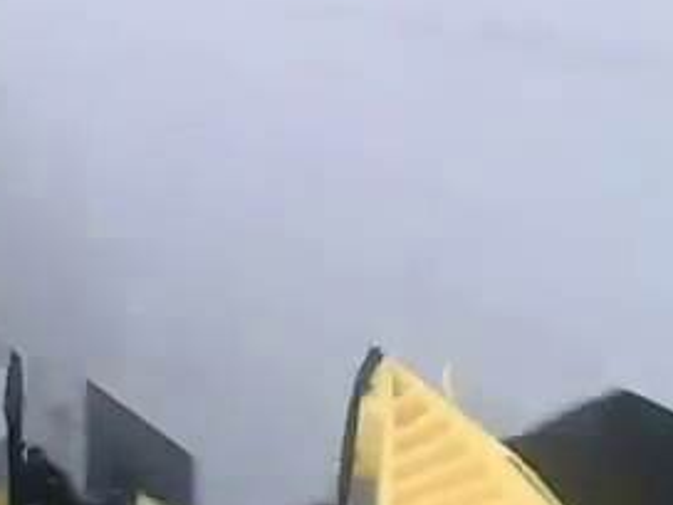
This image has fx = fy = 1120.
Depth estimate for point 580,21, please.
0.8 m
Point 226,498 and point 142,25: distance?
0.6 m
Which one is more distant from the lens: point 149,125 or point 384,288?
point 149,125
